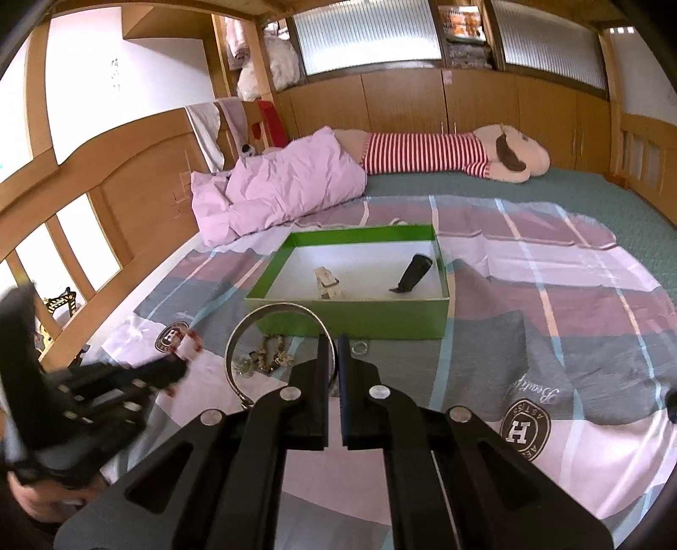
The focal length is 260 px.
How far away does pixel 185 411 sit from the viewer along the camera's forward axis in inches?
11.36

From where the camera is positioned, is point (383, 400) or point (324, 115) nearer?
point (383, 400)

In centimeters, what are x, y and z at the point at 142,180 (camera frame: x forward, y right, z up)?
(55.2, -53.9, 26.8)

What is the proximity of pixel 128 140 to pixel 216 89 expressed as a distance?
239.7 centimetres

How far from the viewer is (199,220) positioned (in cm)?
69.2

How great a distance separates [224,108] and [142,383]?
101.1 centimetres

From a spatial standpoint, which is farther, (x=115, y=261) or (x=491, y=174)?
(x=491, y=174)

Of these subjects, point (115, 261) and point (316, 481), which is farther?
point (115, 261)

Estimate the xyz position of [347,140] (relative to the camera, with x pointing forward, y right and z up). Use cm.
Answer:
(99.0, 5.6, 56.9)

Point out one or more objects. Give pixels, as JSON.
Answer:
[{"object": "silver bangle", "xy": [254, 317]}]

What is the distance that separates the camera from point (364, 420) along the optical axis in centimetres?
7.1

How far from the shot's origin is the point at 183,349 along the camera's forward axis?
0.616 ft

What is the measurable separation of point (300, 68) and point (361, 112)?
431 mm

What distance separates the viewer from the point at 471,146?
836 millimetres

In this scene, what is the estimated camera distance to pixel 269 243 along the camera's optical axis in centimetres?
65.7

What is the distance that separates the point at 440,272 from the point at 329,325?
176 millimetres

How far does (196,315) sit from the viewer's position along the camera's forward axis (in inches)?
18.33

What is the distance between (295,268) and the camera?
0.493 m
